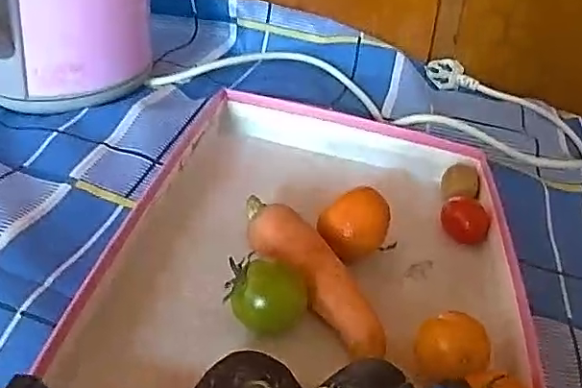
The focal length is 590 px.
To crop this photo so the green tomato at 266,292 is cut out but the pink kettle stays in, which side should be trimmed: right or left?
[A] left
[B] right
=> B
Which edge of the photo, left or right, is the pink kettle nearer to?
[A] left
[B] right
=> A
Which would hide a larger part of the camera image when carried close to the lens, the pink kettle or the green tomato at 266,292?
[A] the pink kettle
[B] the green tomato
=> A
If the red tomato at 463,218 is handed over to where the green tomato at 266,292 sits, which way does it travel in the image, right or left?
[A] right
[B] left
=> B
If a banner gradually covered the image from the top down, which of the pink kettle or the green tomato at 266,292 would be hidden first?
[A] the green tomato
[B] the pink kettle
=> B
